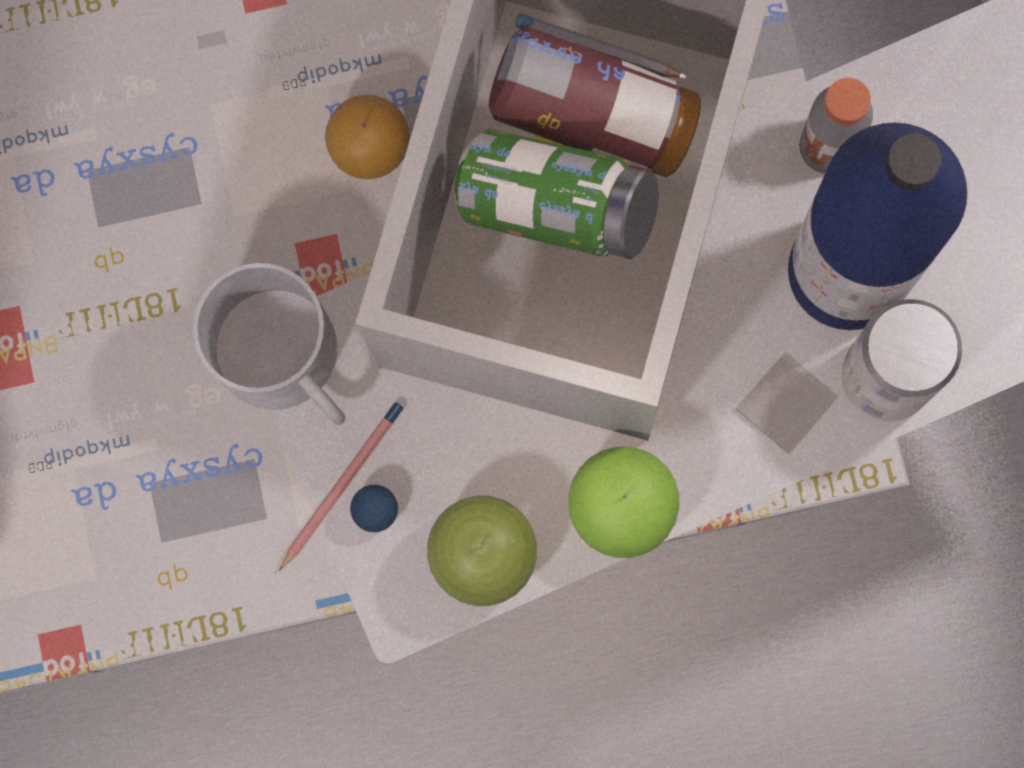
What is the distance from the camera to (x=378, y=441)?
154.8cm

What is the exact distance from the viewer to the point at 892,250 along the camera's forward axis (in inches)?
51.89

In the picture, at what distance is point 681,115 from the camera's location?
4.738 ft

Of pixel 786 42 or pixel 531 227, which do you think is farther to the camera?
pixel 786 42

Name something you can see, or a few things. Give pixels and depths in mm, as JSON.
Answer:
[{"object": "can", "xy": [901, 360], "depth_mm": 1428}, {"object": "bottle", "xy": [834, 121], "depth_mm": 1469}]

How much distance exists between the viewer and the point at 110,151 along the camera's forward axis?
5.227 ft

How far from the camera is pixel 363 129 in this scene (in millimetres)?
1532

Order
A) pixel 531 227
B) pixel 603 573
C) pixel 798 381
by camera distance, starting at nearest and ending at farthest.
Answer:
pixel 531 227 < pixel 798 381 < pixel 603 573

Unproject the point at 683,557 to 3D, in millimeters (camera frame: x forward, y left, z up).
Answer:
(2221, -175, -177)

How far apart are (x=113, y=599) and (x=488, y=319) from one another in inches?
13.10

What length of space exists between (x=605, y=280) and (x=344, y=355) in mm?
195

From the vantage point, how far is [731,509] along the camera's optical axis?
60.57 inches

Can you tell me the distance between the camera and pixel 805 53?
2299mm

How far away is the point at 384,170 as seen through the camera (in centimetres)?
154.9

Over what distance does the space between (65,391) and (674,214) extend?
0.457m

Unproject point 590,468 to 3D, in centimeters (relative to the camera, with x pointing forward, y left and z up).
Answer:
(148.7, -5.4, -5.8)

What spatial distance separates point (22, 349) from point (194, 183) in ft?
0.567

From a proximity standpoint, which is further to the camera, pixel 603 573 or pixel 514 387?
pixel 603 573
